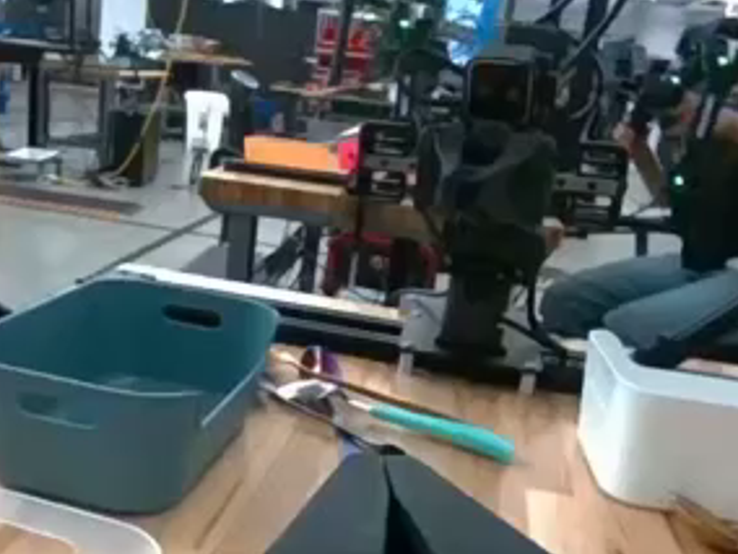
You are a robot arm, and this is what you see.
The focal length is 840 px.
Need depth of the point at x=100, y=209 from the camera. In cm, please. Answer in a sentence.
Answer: The z-distance from the camera to the point at x=100, y=209 is 490.9 cm.
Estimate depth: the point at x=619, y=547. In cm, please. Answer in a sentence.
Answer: Judging by eye, the point at x=619, y=547 is 50.3 cm from the camera.
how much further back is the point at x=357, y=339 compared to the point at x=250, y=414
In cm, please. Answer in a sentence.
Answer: Subtracting the depth of the point at x=250, y=414 from that of the point at x=357, y=339 gives 17.2 cm.
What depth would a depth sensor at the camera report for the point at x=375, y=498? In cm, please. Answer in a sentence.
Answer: The point at x=375, y=498 has a depth from the camera of 8.8 cm.
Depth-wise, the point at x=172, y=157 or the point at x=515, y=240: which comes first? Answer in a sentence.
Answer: Comparing the point at x=172, y=157 and the point at x=515, y=240, the smaller distance from the camera belongs to the point at x=515, y=240.
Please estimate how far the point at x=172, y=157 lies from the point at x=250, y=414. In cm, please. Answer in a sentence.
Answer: The 3D distance between the point at x=172, y=157 and the point at x=250, y=414 comes to 509.7 cm.
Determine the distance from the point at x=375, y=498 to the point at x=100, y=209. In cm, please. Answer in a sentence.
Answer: Measured point to point, the point at x=375, y=498 and the point at x=100, y=209 are 509.3 cm apart.
